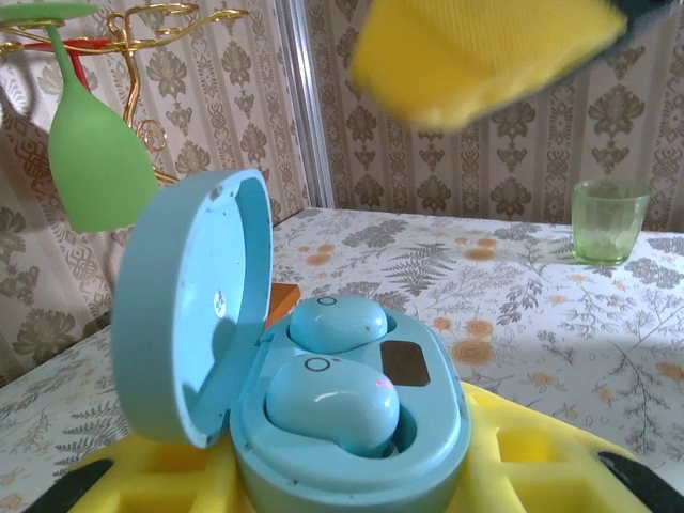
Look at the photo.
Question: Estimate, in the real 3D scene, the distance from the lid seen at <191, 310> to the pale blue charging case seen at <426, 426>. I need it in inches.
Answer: The lid seen at <191, 310> and the pale blue charging case seen at <426, 426> sit about 1.7 in from each other.

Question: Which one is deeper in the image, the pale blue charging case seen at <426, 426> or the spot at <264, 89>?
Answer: Between the spot at <264, 89> and the pale blue charging case seen at <426, 426>, the greater distance from the camera belongs to the spot at <264, 89>.

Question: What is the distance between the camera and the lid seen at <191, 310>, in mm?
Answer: The camera is separated from the lid seen at <191, 310> by 70 mm.

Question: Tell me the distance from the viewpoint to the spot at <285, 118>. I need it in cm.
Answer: From the lens, the spot at <285, 118> is about 82.6 cm away.

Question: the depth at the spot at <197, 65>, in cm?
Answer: In camera coordinates, the spot at <197, 65> has a depth of 64.2 cm.

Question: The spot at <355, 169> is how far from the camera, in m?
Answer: Relative to the camera, the spot at <355, 169> sits at a depth of 0.866 m.

